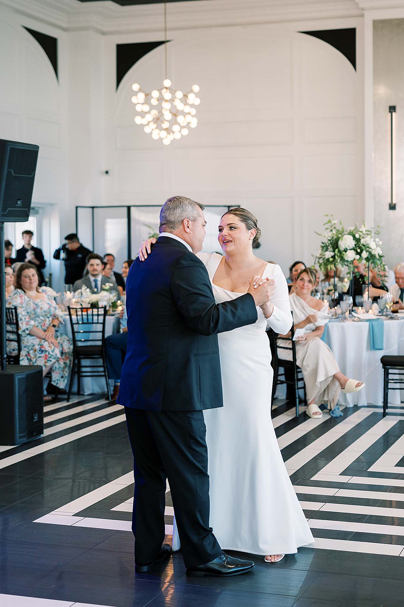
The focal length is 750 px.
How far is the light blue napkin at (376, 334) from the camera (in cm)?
735.5
